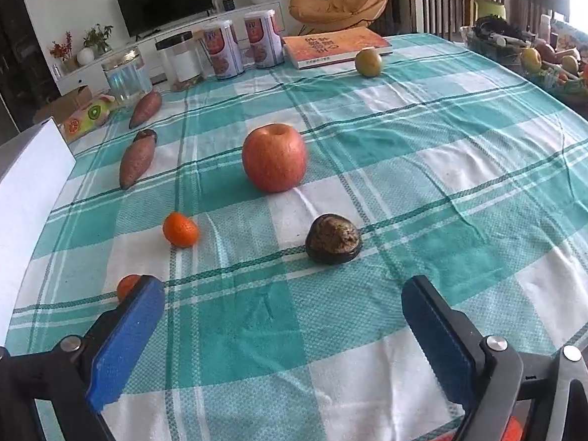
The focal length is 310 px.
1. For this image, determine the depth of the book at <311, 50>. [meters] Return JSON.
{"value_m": 0.574}
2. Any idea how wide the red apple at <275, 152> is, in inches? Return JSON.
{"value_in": 2.5}
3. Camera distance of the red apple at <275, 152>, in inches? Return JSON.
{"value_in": 11.1}
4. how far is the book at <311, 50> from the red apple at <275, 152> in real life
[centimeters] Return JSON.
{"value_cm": 38.9}
